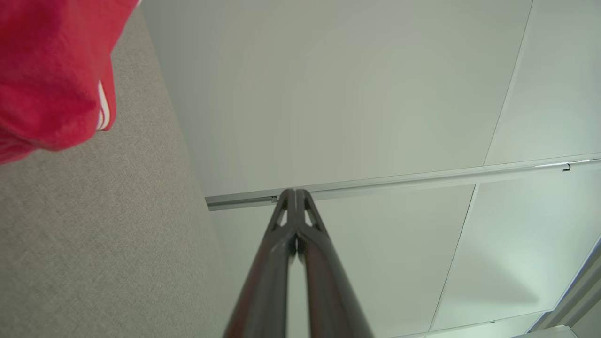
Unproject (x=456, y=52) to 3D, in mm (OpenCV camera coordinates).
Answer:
(449, -368, 648)

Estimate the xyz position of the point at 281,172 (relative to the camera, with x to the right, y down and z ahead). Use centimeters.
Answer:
(-6.3, -2.3, 77.3)

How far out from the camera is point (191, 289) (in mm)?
334

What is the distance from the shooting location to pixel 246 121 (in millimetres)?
680

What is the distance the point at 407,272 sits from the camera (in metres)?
1.087

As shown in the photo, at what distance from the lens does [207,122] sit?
66.7 centimetres

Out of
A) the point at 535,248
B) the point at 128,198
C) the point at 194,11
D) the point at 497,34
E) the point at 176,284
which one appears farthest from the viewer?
the point at 535,248

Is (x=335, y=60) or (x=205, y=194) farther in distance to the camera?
(x=205, y=194)

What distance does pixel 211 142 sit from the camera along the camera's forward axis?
69.7cm

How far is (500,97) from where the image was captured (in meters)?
0.728

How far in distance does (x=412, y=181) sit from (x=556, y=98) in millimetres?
570

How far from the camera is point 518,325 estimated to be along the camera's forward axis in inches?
58.67

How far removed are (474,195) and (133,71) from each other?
1.123 meters

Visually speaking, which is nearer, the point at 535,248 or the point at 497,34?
the point at 497,34

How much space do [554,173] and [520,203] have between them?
0.568 feet

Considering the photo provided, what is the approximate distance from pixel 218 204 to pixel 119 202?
0.613 m

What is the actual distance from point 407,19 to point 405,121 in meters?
0.282

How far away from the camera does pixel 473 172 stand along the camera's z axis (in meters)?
0.859

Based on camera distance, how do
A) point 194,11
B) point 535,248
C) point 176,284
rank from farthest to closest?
1. point 535,248
2. point 194,11
3. point 176,284

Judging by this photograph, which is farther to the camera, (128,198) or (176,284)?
(176,284)

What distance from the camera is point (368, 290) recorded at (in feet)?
3.664

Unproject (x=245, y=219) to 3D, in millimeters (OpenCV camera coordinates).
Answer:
(-205, 149, 854)

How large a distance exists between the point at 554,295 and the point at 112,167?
227.6cm
